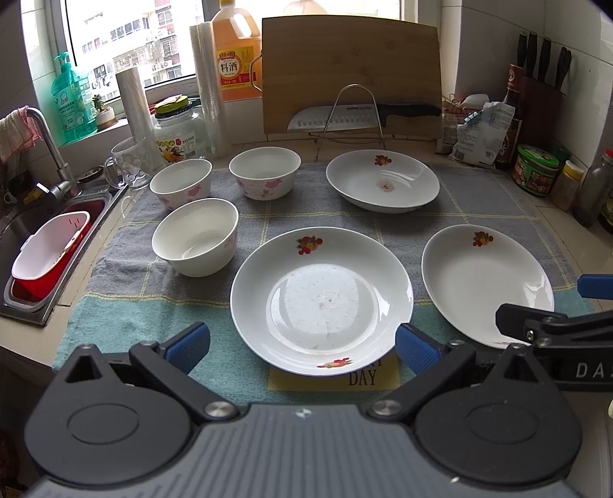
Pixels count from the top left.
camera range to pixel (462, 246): 0.324 m.
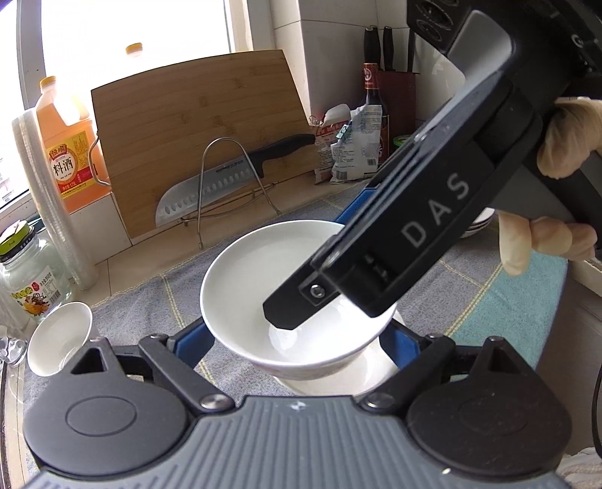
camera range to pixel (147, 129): 0.341 m.
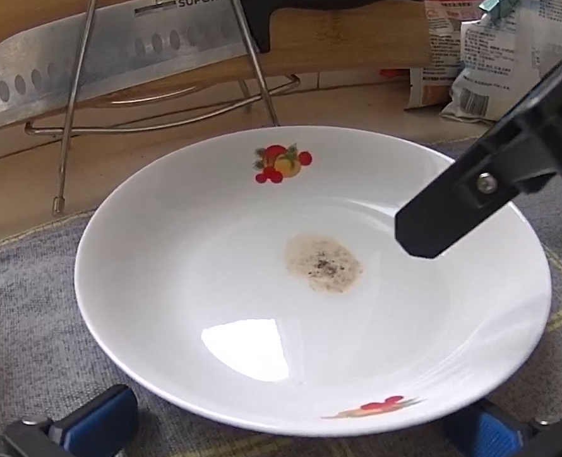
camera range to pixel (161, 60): 0.241 m.
